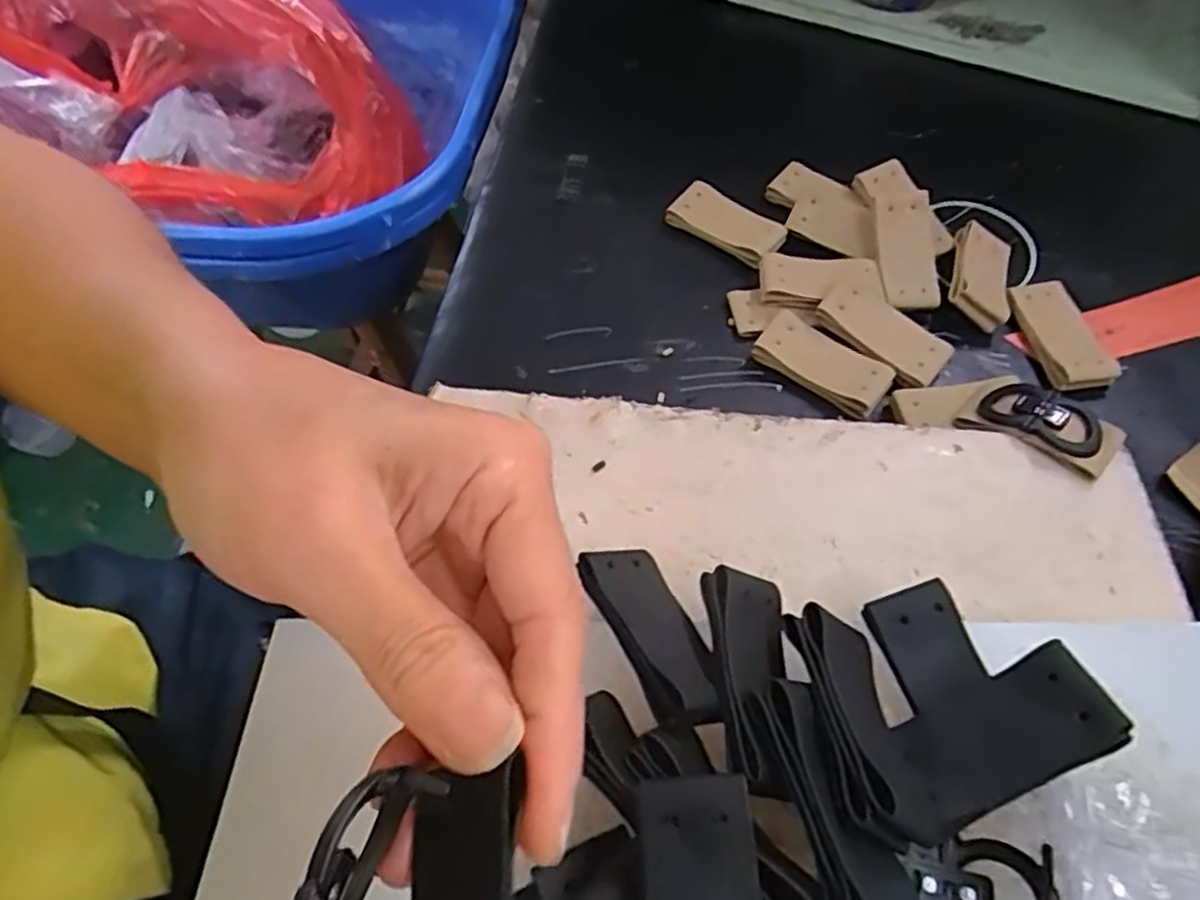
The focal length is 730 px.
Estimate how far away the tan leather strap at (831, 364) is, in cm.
35.1
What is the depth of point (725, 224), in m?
0.393
